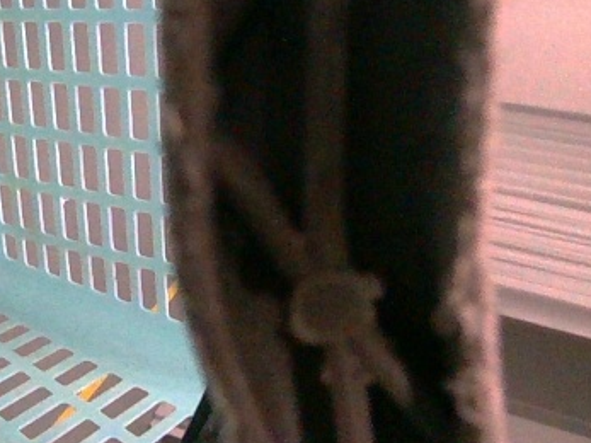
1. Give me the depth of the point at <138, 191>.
27.4 cm
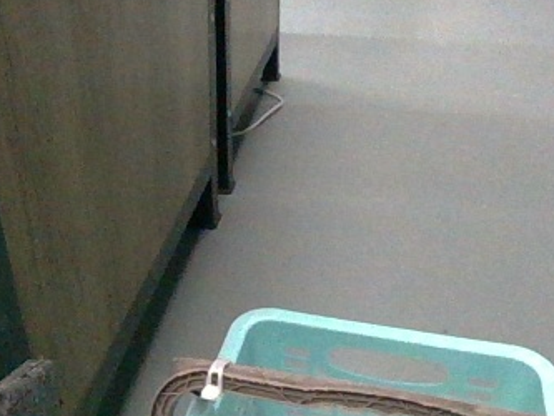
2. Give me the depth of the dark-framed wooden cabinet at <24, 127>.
43.7 cm
